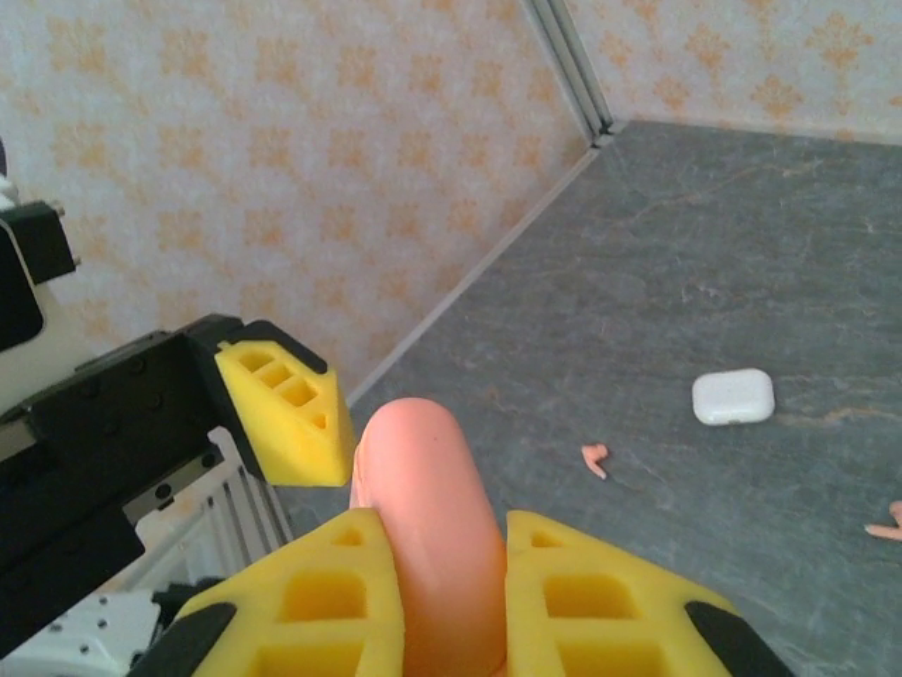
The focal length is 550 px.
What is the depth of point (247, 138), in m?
0.630
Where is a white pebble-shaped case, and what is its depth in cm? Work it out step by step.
Position in the image: (733, 397)
Edges: (731, 371), (735, 424)
Apparent size = √((735 − 731)² + (424 − 371)²) = 53 px
True size ≈ 4.3 cm
Depth = focal length × true size / apparent size = 550 × 4.3 / 53 = 44.6 cm
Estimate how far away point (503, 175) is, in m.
0.820
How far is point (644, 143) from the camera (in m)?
0.735
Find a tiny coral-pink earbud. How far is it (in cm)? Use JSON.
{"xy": [594, 457], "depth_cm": 48.2}
